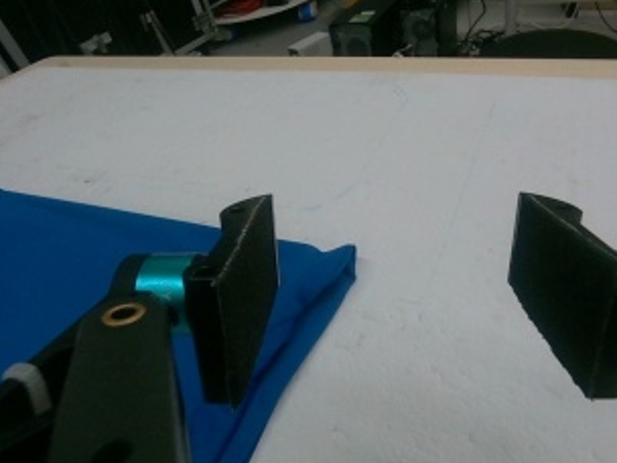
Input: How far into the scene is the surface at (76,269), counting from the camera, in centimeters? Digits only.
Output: 29.0
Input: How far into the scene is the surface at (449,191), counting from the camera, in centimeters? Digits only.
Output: 26.8
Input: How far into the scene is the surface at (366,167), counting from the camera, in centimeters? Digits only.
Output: 30.8
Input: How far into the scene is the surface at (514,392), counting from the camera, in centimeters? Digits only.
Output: 17.1
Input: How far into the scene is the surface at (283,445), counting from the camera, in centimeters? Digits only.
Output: 18.0
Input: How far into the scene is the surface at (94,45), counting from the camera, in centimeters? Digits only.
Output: 181.4
